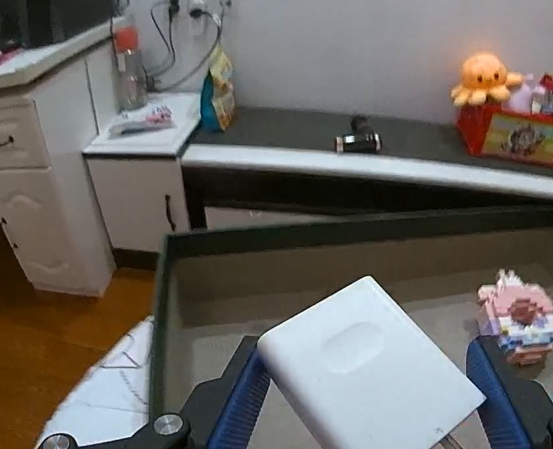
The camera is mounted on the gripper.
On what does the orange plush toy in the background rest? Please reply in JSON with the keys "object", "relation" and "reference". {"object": "orange plush toy", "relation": "on", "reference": "red box"}
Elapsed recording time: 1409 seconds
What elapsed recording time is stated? 1409 seconds
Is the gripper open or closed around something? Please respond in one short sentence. The gripper is partly open, with a white box-shaped object between its fingers.
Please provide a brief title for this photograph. Robot Gripper at Work in a Home
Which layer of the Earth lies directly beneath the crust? The mantle
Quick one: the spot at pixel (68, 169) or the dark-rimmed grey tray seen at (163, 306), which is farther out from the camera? spot at pixel (68, 169)
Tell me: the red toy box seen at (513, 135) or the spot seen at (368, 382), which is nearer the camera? spot seen at (368, 382)
